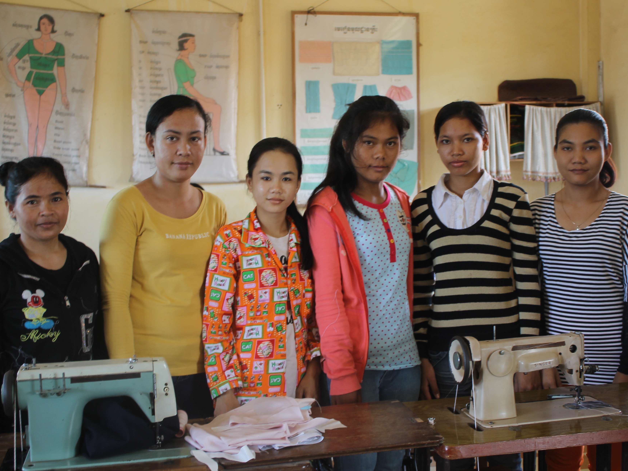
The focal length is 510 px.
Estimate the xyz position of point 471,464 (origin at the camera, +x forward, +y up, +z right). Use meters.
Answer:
(1.81, -0.80, 0.55)

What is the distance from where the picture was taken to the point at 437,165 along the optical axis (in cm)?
429

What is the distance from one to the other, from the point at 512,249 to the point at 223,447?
1.19m

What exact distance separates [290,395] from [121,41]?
3242 millimetres

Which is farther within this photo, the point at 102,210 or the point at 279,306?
the point at 102,210

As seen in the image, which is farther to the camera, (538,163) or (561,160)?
(538,163)

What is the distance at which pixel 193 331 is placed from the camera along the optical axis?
5.56 feet

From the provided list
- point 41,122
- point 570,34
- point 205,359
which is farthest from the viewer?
point 570,34

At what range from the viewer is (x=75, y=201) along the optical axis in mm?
3820

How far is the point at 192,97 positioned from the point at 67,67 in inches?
36.4

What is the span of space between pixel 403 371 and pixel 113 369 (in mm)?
955

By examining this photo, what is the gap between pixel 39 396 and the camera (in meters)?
1.19

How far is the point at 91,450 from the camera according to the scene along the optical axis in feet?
3.95

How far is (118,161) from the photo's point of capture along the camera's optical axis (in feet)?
12.7

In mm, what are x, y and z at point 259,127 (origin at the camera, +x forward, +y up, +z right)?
(4052, 855, -430)

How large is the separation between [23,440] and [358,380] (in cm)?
97

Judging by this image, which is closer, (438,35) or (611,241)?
(611,241)

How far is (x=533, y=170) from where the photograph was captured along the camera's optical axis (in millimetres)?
4171

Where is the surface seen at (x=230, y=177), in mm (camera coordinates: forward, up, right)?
(3994, 455, -649)

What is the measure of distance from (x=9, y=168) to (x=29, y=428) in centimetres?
83

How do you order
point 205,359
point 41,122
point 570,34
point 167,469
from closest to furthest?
point 167,469, point 205,359, point 41,122, point 570,34

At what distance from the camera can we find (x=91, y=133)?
3820 mm

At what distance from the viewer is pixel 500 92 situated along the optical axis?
14.1ft
